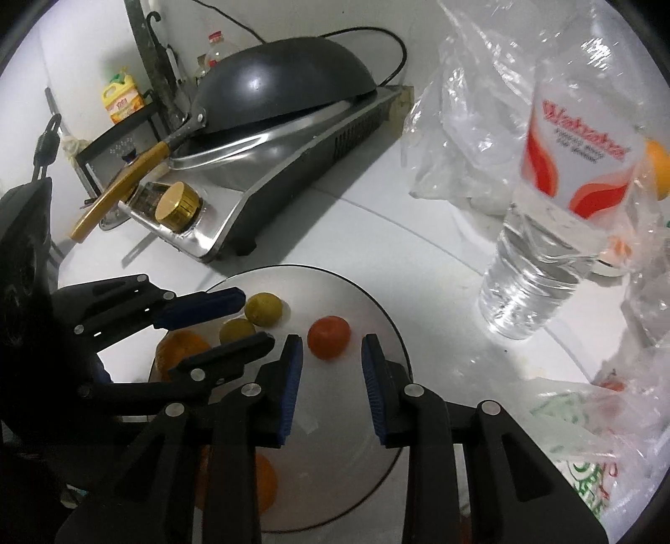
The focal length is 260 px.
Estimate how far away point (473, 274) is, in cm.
18.8
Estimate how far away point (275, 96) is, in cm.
23.8
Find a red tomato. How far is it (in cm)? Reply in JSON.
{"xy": [329, 335], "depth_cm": 15.4}
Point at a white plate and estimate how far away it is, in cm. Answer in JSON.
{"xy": [331, 463], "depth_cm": 11.5}
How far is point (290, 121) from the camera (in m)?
0.231
